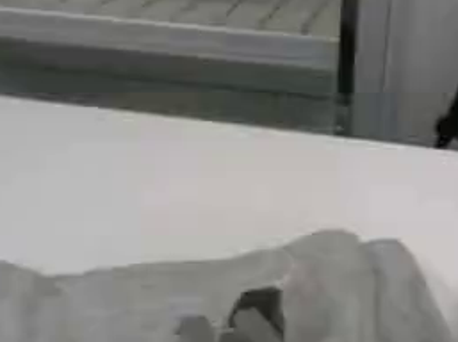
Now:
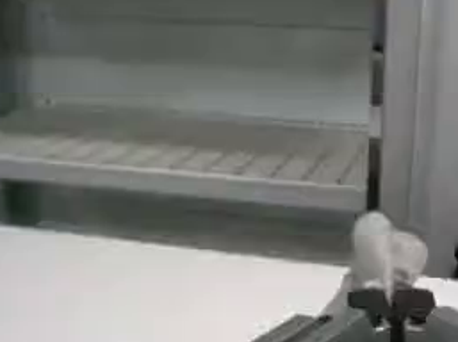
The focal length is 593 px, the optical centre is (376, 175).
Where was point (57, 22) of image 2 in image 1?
out of view
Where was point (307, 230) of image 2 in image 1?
[264, 99]
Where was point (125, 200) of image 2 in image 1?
[42, 61]
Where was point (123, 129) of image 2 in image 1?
out of view
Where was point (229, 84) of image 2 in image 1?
out of view
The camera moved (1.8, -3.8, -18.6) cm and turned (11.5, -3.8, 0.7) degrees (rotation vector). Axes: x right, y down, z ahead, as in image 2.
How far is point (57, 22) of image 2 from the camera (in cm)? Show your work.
In image 1: out of view, so can't triangulate
Depth by eye ≈ 133.5 cm
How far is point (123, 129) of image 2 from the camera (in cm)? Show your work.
In image 1: out of view, so can't triangulate
Depth by eye ≈ 123.1 cm
